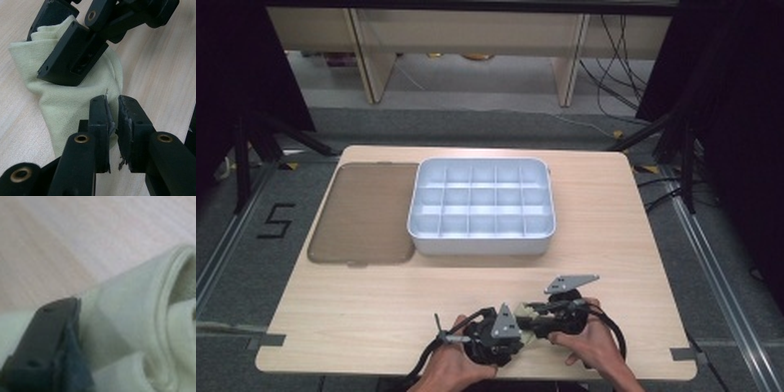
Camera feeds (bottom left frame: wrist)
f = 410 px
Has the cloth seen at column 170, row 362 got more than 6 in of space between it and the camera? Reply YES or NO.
NO
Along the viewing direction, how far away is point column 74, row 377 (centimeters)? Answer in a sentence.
Looking through the camera, point column 74, row 377 is about 7.5 cm away.
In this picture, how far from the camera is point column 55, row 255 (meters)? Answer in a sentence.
Point column 55, row 255 lies at roughly 0.150 m from the camera.
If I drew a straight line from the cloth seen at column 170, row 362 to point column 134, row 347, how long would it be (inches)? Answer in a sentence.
The 3D distance between the cloth seen at column 170, row 362 and point column 134, row 347 comes to 0.3 in.
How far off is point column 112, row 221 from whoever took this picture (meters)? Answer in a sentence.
Point column 112, row 221 sits 0.149 m from the camera.
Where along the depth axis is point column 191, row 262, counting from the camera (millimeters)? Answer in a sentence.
Measured from the camera, point column 191, row 262 is 90 mm away.
